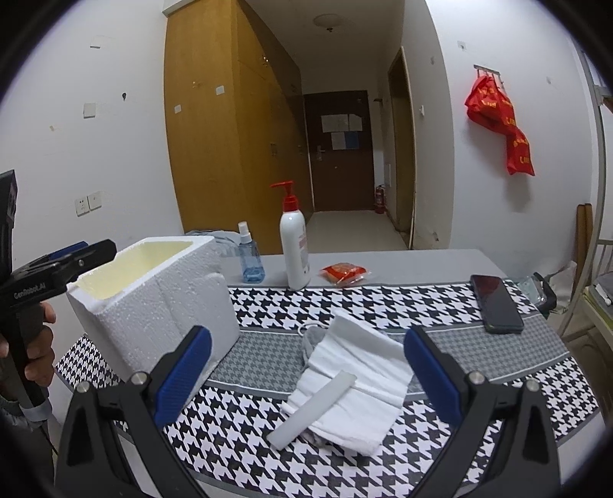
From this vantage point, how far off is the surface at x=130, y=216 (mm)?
1101 mm
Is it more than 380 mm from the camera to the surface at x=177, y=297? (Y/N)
N
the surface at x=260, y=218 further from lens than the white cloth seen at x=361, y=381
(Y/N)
Y
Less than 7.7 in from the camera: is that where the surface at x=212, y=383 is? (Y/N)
N
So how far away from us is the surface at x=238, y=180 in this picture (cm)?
140.6 cm
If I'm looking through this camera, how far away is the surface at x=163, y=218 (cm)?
140.2 cm
